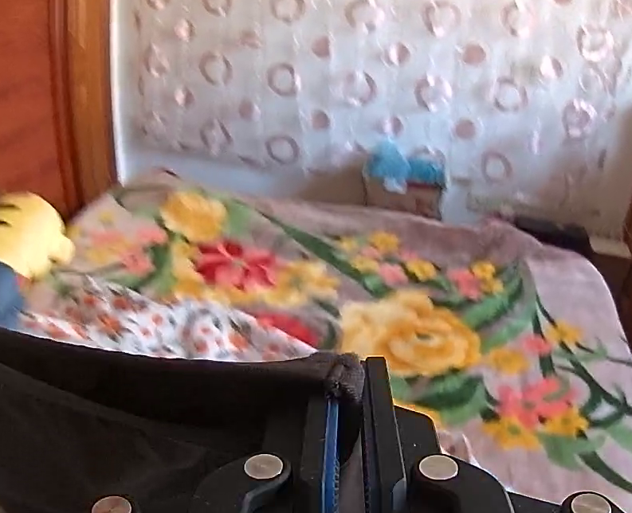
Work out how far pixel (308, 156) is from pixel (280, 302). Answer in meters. Straight line: 1.161 meters.
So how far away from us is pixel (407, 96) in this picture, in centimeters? It's 193.7 centimeters away.
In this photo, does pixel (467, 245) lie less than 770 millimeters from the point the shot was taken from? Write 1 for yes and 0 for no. 0
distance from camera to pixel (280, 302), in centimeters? Around 110.0 centimeters.
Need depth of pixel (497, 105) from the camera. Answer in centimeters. Around 184.7 centimeters.
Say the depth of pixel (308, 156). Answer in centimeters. 213.6 centimeters, roughly.
